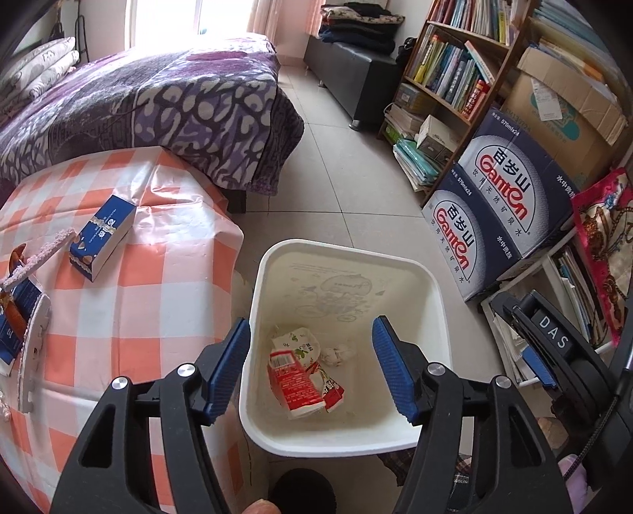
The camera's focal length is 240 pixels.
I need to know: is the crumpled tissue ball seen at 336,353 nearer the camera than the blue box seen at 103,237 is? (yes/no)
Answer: No.
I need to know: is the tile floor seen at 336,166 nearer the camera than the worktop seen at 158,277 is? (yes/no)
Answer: No.
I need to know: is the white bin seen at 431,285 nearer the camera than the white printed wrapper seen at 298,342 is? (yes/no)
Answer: Yes.
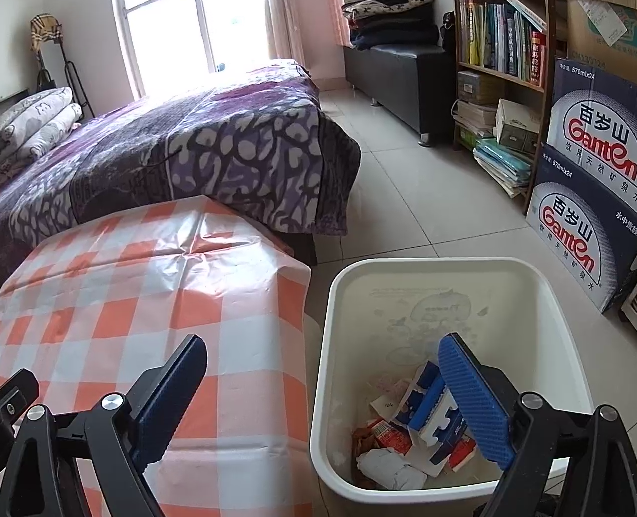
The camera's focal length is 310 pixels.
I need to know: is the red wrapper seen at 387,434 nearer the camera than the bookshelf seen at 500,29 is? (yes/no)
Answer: Yes.
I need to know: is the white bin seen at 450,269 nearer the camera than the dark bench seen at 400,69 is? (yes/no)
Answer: Yes.
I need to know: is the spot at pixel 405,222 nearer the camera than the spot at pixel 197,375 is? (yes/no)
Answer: No.
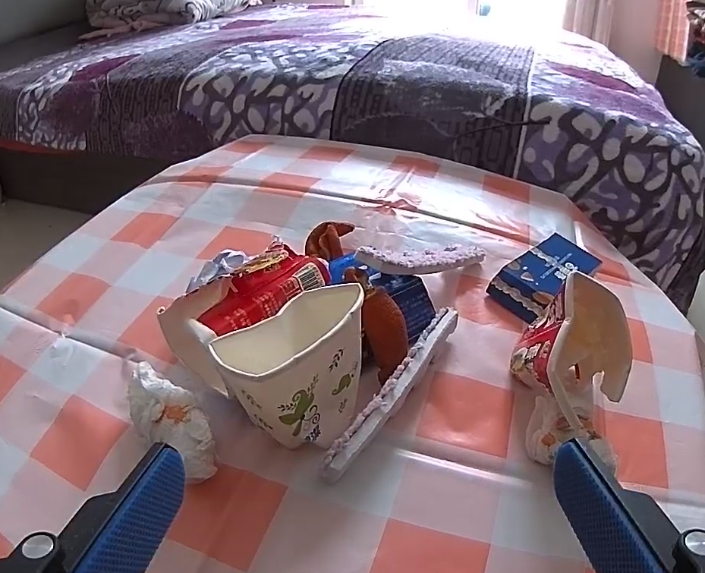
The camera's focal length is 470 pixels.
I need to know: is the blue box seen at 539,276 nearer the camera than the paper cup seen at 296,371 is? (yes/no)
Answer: No.
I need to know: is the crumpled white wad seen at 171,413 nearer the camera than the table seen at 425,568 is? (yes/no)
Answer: No.
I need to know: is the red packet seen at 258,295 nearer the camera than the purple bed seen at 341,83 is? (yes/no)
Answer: Yes.
